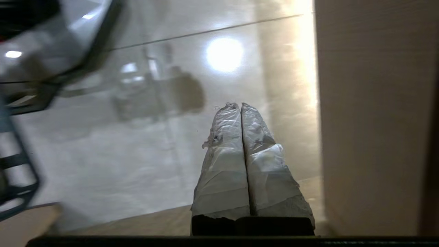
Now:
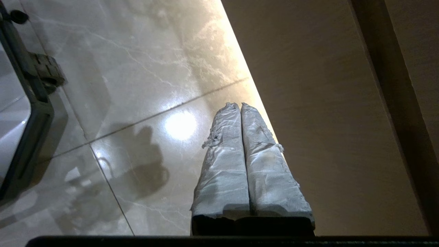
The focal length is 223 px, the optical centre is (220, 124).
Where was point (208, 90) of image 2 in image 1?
[263, 17]
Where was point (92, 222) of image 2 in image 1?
[139, 113]
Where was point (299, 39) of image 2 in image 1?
out of view
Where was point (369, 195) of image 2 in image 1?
[381, 146]
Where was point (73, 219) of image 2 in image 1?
[125, 105]
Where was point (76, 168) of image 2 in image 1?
[132, 63]
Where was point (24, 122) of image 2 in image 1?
[105, 7]
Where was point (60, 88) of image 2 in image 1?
out of view
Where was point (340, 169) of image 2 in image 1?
[364, 118]
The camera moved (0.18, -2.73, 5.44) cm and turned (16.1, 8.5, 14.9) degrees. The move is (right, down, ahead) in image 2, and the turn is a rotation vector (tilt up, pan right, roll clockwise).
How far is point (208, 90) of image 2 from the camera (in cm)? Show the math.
Match in image 1: (263, 17)
Lens distortion: small
With the camera's turn undone = (263, 17) rotated by (-16.1, -8.5, -14.9) degrees = (209, 84)
Shift in y = 84 - 90 = -6 px, too small to triangulate
Depth ~ 67.3 cm
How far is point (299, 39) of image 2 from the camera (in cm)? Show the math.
Match in image 1: out of view, so can't triangulate
Depth ~ 31.8 cm
